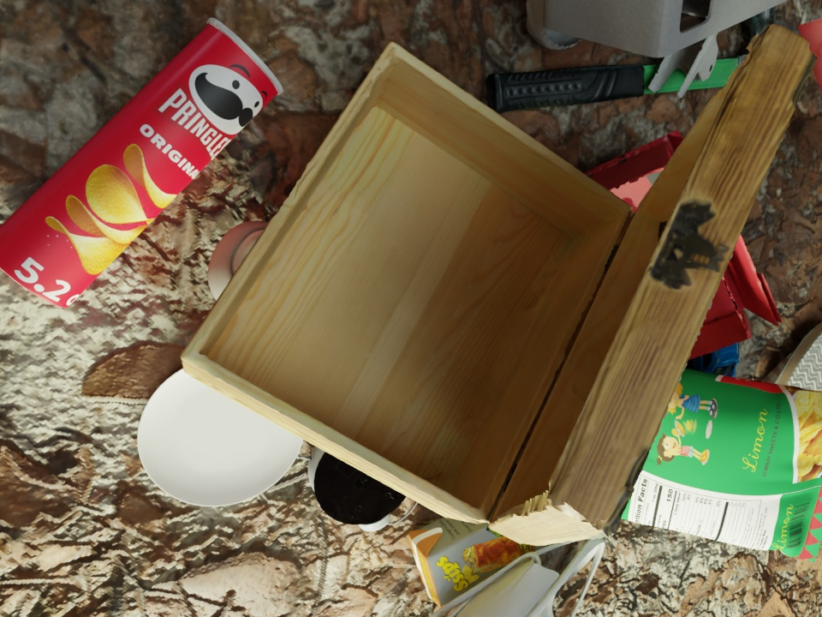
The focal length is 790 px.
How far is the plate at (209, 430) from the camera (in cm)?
66.4
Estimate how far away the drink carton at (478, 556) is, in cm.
78.8
